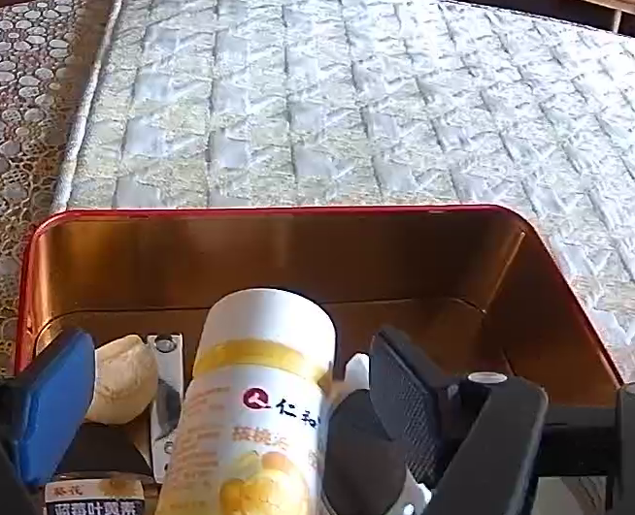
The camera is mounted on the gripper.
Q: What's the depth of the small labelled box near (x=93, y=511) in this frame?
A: 192 millimetres.
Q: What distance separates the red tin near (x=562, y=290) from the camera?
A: 249 millimetres.
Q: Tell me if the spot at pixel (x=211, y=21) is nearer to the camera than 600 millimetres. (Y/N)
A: Y.
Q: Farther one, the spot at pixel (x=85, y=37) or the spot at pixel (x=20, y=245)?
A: The spot at pixel (x=85, y=37).
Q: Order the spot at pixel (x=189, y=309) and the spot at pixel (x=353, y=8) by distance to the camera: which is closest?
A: The spot at pixel (x=189, y=309).
